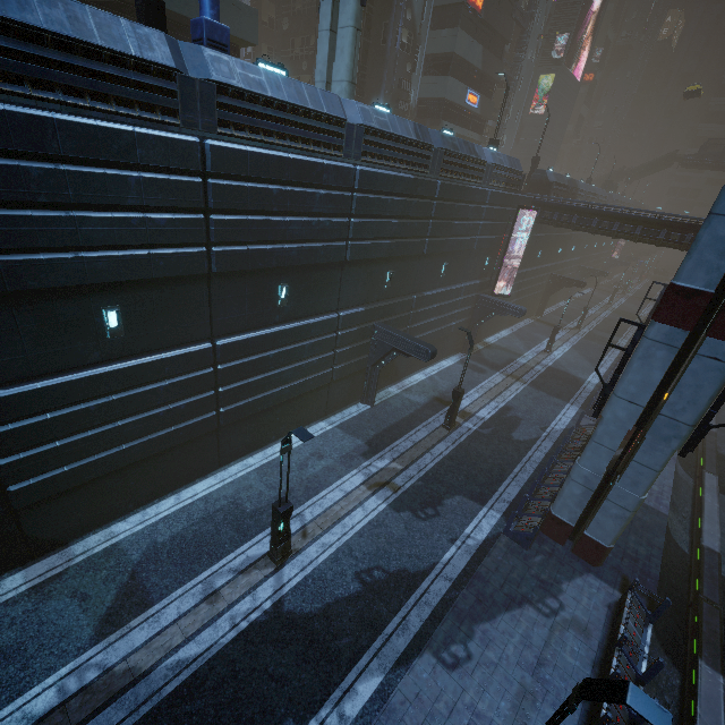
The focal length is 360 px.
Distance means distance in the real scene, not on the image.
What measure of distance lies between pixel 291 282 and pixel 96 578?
11.3 metres

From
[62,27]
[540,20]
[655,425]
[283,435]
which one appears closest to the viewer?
[62,27]

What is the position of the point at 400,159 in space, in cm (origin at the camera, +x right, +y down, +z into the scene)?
(172, -920, 1641)

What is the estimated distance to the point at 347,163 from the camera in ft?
45.8

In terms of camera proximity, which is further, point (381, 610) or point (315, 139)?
point (315, 139)

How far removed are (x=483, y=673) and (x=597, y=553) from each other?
6.30 meters

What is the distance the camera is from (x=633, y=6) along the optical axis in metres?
71.7

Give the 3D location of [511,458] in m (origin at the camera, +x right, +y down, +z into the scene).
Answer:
(7.58, 4.87, 18.45)

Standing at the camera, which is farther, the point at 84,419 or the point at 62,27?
the point at 84,419

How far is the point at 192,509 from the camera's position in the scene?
525 inches

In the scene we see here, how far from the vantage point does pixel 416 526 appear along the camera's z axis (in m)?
14.0

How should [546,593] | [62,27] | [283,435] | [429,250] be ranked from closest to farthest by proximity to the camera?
[62,27] < [546,593] < [283,435] < [429,250]

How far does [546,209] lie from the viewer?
2761 cm

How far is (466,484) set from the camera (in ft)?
53.7

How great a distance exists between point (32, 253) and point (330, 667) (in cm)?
1255

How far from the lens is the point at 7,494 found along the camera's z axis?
392 inches

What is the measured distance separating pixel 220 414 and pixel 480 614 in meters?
11.2

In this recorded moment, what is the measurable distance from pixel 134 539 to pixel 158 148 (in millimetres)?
11845

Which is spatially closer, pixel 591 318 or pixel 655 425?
pixel 655 425

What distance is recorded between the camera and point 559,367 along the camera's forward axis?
29516mm

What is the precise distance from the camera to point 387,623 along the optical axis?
10820 mm

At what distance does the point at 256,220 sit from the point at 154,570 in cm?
1145

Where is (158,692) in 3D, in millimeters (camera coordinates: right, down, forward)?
(-4944, 7985, 8766)
